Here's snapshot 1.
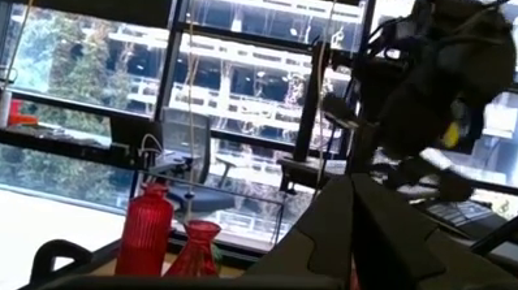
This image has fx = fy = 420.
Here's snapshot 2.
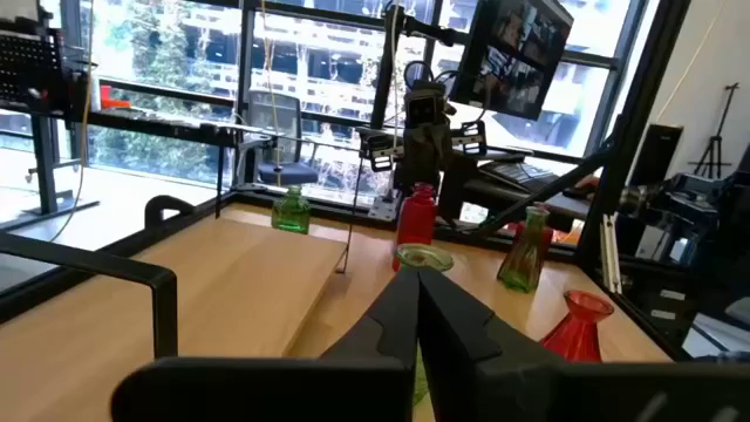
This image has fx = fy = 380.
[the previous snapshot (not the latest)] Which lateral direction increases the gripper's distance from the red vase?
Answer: right
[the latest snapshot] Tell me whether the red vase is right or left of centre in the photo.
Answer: right
